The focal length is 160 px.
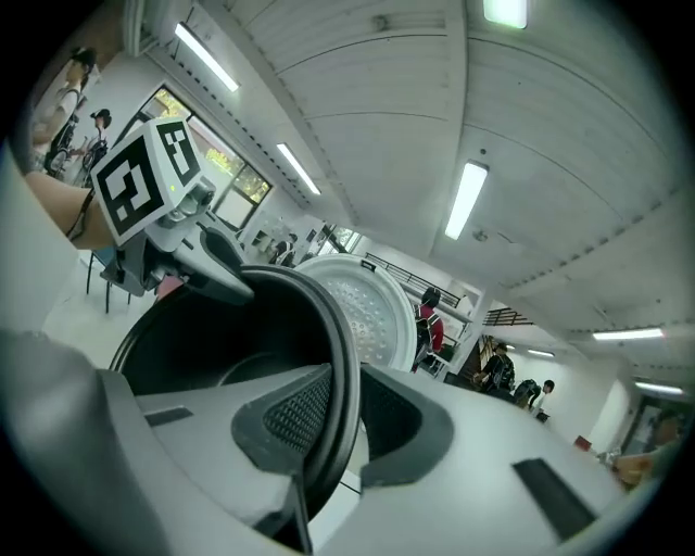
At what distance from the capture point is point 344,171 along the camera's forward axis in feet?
7.783

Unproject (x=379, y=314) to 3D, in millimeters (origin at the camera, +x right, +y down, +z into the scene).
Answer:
(48, 47, 245)

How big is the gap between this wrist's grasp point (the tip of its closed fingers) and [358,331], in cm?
14.4

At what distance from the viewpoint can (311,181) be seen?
255.4 centimetres

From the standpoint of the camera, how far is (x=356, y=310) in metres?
0.257

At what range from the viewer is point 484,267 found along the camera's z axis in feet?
8.149

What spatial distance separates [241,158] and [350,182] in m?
2.399

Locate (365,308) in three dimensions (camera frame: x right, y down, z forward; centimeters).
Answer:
(2.8, 4.0, 25.4)

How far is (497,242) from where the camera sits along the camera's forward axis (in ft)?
5.873

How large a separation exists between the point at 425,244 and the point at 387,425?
3.497 meters

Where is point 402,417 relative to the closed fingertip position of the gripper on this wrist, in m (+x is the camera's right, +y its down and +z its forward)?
(0.034, 0.013, -0.041)

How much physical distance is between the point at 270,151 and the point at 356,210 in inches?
86.51

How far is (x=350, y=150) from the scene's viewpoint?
73.62 inches

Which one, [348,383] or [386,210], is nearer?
[348,383]

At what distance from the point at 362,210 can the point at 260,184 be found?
96.45 inches

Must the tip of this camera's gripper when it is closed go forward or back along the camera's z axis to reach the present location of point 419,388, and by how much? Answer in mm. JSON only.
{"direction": "back", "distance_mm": 36}

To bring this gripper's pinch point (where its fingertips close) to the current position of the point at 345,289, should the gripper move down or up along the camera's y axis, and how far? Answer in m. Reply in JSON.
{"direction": "up", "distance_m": 0.043}

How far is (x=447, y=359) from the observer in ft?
8.099

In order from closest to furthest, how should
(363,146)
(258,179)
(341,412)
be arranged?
(341,412), (363,146), (258,179)

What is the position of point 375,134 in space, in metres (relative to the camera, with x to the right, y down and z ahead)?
(0.304, -1.657, 1.436)

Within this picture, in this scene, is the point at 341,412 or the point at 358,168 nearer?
the point at 341,412

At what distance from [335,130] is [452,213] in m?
1.752

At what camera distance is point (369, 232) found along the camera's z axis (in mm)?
3789

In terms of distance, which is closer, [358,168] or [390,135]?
[390,135]

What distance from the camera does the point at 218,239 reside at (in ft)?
0.511

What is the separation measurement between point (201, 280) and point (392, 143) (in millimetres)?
2137

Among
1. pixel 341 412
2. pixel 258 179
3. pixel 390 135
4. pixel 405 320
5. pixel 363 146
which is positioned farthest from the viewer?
pixel 258 179
